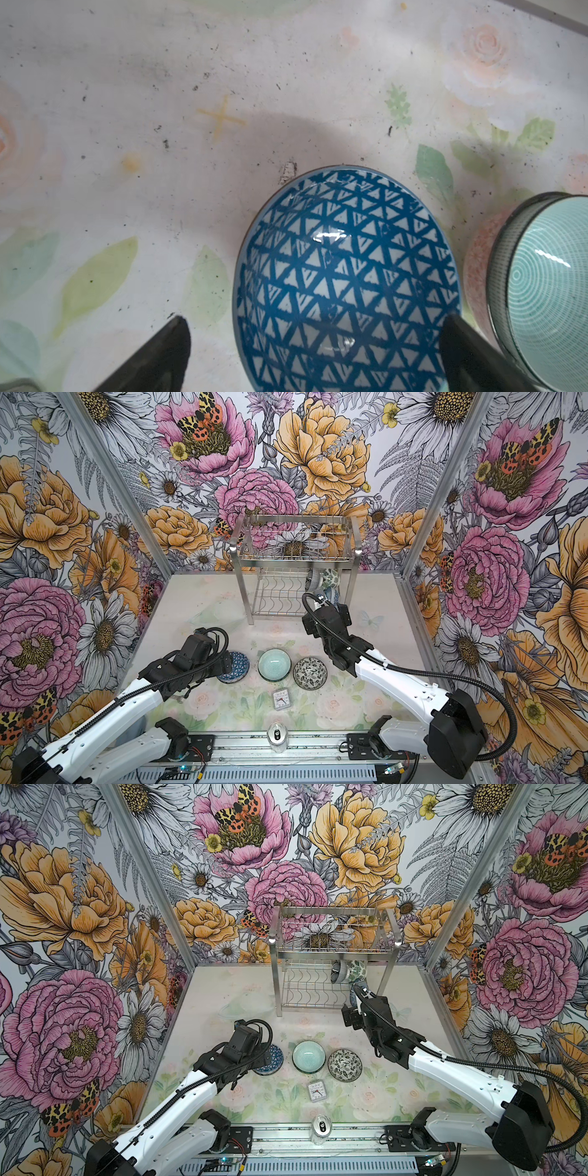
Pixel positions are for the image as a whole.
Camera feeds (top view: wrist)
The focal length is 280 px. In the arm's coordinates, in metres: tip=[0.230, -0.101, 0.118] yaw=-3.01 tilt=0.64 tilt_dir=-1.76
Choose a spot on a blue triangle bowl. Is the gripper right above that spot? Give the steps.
Blue triangle bowl: at (343, 280)
Going straight down, the gripper lands at: (286, 284)
Gap right in the picture ≈ 0.038 m
Gap up in the picture ≈ -0.002 m
Picture right, in the arm's axes = (cos(yaw), sin(yaw)) = (cos(-3.01), sin(-3.01)) = (-0.991, -0.131)
Picture up, in the arm's axes = (-sin(yaw), cos(yaw)) = (0.131, -0.991)
Move = gap right × picture right + gap up × picture up = 0.038 × (-0.991, -0.131) + (-0.002) × (0.131, -0.991) = (-0.038, -0.003) m
Target = tip + move = (0.230, -0.101) + (-0.038, -0.003) = (0.192, -0.104) m
Length of the move = √((-0.038)² + (-0.003)²) = 0.038 m
Lined up (within 0.02 m)? 0.038 ≥ 0.02, so no
